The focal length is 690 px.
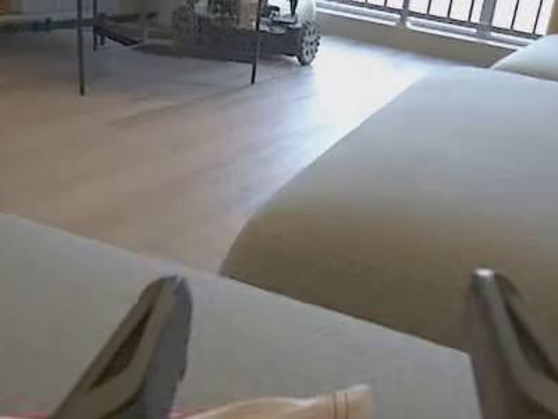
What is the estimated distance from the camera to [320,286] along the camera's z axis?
660 millimetres

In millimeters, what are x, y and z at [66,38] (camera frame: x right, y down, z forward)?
(-953, -768, 3169)

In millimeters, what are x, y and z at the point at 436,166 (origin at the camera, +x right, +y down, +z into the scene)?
(201, -55, 870)

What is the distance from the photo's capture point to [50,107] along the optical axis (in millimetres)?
2166

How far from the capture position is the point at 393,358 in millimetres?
423

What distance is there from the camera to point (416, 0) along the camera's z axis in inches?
161.73

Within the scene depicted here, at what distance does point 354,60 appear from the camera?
352.4cm

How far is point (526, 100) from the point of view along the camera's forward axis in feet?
4.251

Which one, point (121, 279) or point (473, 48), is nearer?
point (121, 279)

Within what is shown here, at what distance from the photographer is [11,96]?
2.232m

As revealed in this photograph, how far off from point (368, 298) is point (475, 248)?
11.7 centimetres

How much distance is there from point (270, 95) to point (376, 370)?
7.484 ft

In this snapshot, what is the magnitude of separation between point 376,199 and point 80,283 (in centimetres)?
36.0

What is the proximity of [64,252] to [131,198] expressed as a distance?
1091 mm

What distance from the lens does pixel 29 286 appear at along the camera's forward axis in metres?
0.466

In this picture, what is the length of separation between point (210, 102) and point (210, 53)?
0.719 meters

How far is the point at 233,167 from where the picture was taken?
1842 millimetres

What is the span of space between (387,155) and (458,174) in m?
0.102

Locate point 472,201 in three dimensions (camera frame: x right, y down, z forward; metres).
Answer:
(0.219, -0.009, 0.765)
